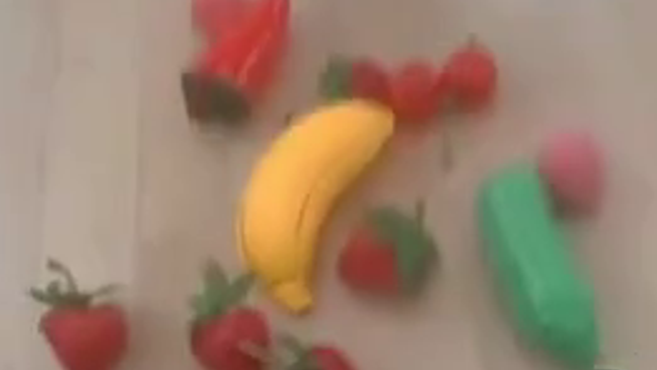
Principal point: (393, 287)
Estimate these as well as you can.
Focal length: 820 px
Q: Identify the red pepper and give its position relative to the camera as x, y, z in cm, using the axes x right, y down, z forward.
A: [-7.3, -9.2, 37.2]
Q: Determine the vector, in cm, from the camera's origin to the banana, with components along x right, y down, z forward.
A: [-2.8, -5.6, 34.5]
